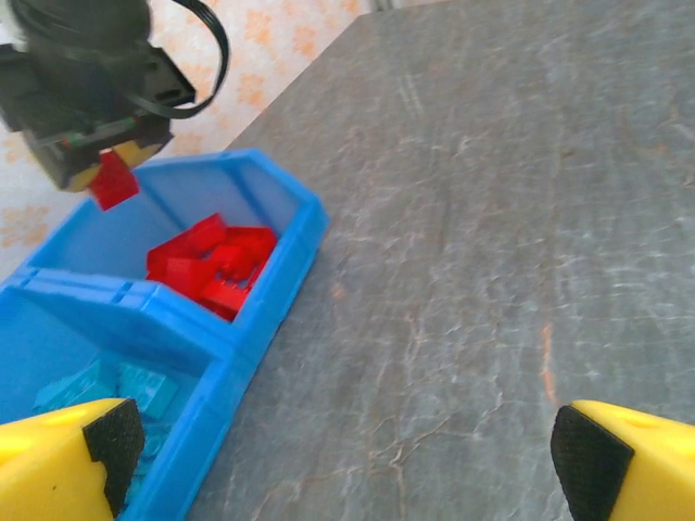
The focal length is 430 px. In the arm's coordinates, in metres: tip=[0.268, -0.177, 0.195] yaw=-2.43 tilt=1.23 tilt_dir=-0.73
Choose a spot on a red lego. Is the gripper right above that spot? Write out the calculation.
Red lego: pixel (114, 182)
Where the gripper would land: below the image
Gap right in the image ≈ -0.193 m
Gap up in the image ≈ 0.216 m
Image right, in the arm's axes = (cos(yaw), sin(yaw)) = (cos(-2.43), sin(-2.43)) = (-0.757, -0.653)
Image up, in the arm's axes = (-sin(yaw), cos(yaw)) = (0.653, -0.757)
Move = gap right × image right + gap up × image up = -0.193 × (-0.757, -0.653) + 0.216 × (0.653, -0.757) = (0.287, -0.037) m
Goal = tip + move = (0.268, -0.177) + (0.287, -0.037) = (0.555, -0.214) m
Distance to move = √(0.287² + (-0.037)²) = 0.289 m
Lined up (within 0.02 m)? 0.289 ≥ 0.02, so no
